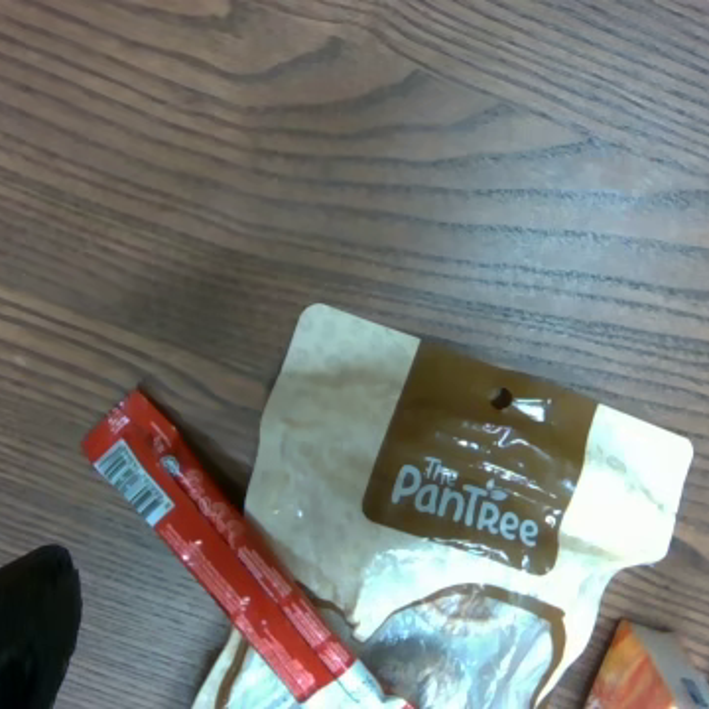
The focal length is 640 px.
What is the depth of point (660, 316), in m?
0.234
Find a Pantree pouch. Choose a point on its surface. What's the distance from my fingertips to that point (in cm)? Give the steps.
Where the fingertips would meet: pixel (399, 583), depth ≈ 9.5 cm
Pantree pouch: pixel (457, 495), depth ≈ 21.9 cm
Forward = object depth - fingertip depth = 21.9 - 9.5 = 12.4 cm
Right of the fingertips ≈ 1.9 cm
Down from the fingertips ≈ 1.4 cm
Total distance = sqrt(forward^2 + right^2 + down^2) = sqrt(12.4^2 + 1.9^2 + 1.4^2) = 12.6 cm
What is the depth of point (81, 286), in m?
0.229
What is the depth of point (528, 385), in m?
0.230
